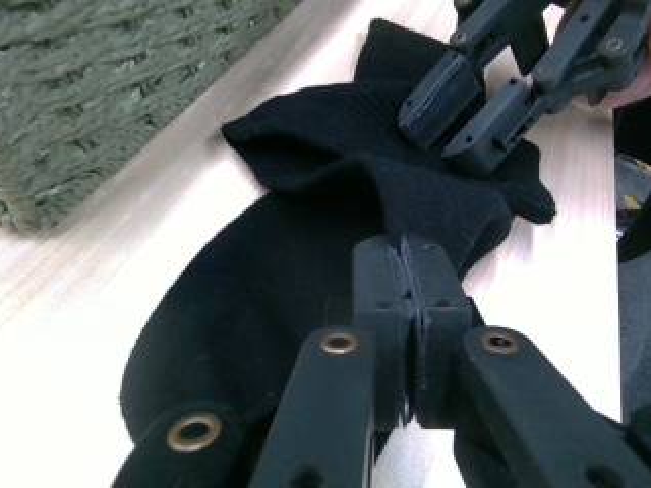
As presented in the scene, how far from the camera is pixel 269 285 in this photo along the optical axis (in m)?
0.134

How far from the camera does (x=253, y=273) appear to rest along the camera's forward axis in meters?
0.136

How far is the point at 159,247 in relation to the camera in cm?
14.9

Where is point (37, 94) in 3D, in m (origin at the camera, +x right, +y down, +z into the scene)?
(-0.074, -0.038, 0.116)

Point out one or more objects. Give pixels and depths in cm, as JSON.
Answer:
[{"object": "black fabric", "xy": [257, 275], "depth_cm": 13.6}]

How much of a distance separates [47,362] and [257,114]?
0.366 feet

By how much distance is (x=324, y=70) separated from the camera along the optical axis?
225 mm

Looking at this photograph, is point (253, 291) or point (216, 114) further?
point (216, 114)

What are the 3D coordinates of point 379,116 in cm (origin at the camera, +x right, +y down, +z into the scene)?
(2.4, -5.7, 19.5)

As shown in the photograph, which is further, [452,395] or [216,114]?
[216,114]

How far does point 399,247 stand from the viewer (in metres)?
0.103

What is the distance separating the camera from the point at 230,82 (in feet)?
0.665

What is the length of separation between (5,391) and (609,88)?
0.220 m

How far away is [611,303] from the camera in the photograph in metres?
0.179

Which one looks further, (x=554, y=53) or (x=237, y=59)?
(x=237, y=59)

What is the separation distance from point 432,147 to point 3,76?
155 millimetres

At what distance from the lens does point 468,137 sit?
16.8cm

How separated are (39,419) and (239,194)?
3.62 inches
